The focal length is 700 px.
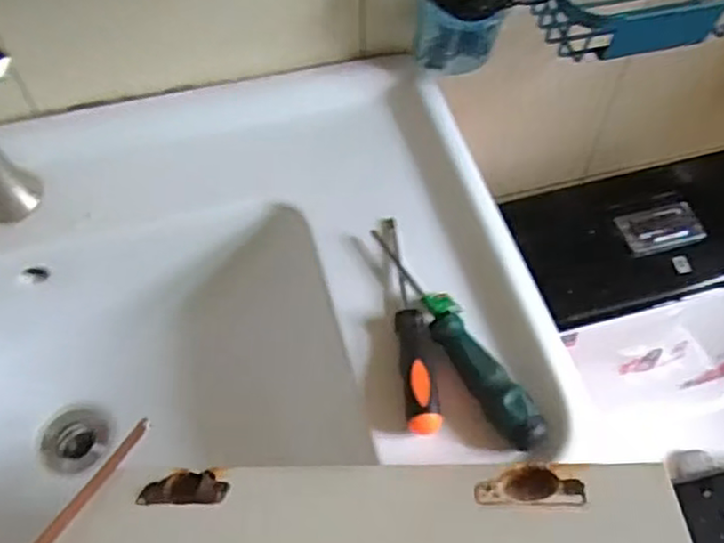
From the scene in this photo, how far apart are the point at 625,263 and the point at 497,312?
0.759 feet

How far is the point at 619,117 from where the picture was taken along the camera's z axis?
2.771 feet

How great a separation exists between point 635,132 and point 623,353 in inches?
11.85

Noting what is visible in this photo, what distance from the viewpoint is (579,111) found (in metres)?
0.80

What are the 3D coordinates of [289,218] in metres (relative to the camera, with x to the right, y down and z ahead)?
(-0.062, -0.045, 0.598)

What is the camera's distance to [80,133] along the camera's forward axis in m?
0.58

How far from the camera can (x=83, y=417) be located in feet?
2.04

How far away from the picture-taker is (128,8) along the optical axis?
1.873ft

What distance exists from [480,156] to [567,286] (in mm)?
203

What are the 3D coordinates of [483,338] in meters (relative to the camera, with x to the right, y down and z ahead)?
(0.090, 0.050, 0.517)

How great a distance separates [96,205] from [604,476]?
1.487 ft

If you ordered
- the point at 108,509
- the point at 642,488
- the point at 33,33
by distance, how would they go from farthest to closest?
the point at 33,33
the point at 108,509
the point at 642,488

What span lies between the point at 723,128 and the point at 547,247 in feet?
1.29

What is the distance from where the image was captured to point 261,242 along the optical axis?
61.0 centimetres

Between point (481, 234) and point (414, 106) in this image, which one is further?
point (414, 106)

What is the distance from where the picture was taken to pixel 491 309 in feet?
1.73

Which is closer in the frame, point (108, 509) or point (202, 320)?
point (108, 509)

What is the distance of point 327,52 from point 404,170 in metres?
0.14

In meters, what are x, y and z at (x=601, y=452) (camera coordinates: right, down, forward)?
(0.320, 0.242, 0.934)

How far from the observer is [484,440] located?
481 millimetres

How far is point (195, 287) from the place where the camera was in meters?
0.63

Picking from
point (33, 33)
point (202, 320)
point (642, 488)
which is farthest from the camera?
point (202, 320)

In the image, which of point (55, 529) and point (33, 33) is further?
point (33, 33)
